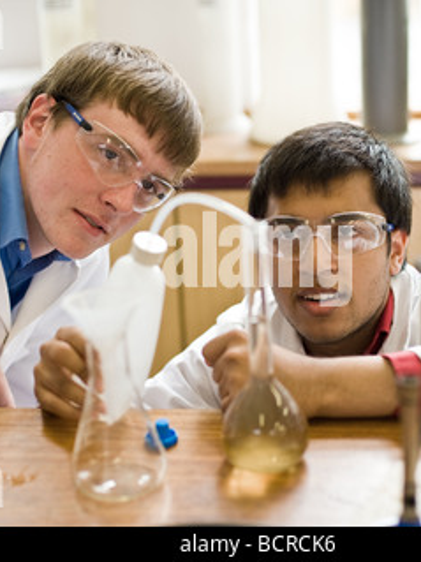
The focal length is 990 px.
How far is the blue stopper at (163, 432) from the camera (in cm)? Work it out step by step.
Edges: (145, 436), (178, 436)
Physical size ≈ 3.8 cm
Size in pixels = 178 - 145 = 33 px
Depth = focal length * physical size / size in pixels = 990 * 3.8 / 33 = 114.0 cm
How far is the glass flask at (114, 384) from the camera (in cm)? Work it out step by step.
Edges: (136, 233), (134, 500)
Physical size ≈ 27.3 cm
Size in pixels = sqrt((136 - 134)^2 + (500 - 233)^2) = 267 px
Depth = focal length * physical size / size in pixels = 990 * 27.3 / 267 = 101.2 cm
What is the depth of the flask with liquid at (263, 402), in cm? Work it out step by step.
Edges: (263, 222), (263, 473)
Physical size ≈ 26.4 cm
Size in pixels = 473 - 222 = 251 px
Depth = focal length * physical size / size in pixels = 990 * 26.4 / 251 = 104.1 cm
